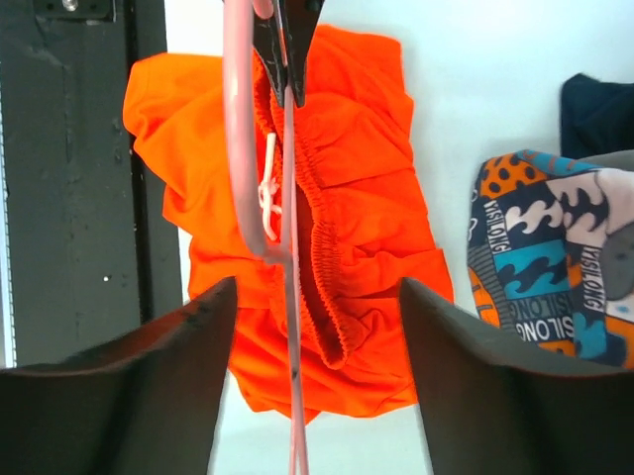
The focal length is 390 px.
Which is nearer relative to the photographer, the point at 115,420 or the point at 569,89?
the point at 115,420

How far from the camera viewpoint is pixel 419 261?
15.61 inches

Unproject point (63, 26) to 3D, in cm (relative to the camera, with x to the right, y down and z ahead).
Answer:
(-25.4, -21.1, 37.9)

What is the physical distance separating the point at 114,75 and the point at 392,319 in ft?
1.21

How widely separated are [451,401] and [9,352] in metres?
0.44

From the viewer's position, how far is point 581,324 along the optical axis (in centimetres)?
29.3

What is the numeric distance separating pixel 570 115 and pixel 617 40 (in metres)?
0.12

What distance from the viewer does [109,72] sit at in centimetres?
38.5

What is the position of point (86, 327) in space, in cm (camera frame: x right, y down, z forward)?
(-23.3, 8.7, 38.1)

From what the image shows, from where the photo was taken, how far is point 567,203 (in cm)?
31.8

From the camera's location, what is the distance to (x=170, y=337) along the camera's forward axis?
0.286ft

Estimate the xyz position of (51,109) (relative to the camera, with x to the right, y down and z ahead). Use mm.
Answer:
(-266, -128, 377)

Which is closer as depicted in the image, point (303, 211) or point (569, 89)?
point (303, 211)

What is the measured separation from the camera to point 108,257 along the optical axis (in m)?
0.39

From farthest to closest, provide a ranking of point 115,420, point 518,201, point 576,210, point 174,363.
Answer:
1. point 518,201
2. point 576,210
3. point 174,363
4. point 115,420

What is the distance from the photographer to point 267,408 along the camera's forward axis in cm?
39.6

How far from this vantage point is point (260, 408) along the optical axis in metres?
0.40

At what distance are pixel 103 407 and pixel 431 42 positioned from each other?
470 millimetres

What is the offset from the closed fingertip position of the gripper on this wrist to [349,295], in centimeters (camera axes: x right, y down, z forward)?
(2.8, 3.8, 23.1)

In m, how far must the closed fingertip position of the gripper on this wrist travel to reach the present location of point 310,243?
0.20

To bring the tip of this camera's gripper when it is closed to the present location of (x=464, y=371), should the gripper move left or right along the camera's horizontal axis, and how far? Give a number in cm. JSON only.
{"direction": "right", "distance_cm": 3.2}

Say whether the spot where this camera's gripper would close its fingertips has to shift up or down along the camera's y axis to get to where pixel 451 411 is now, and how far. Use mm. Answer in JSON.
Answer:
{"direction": "down", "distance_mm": 24}

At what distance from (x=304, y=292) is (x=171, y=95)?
234mm

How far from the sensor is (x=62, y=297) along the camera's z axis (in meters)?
0.38

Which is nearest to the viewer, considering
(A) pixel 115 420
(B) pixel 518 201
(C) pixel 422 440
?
(A) pixel 115 420

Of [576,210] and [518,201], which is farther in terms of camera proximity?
[518,201]

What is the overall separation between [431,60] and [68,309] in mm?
461
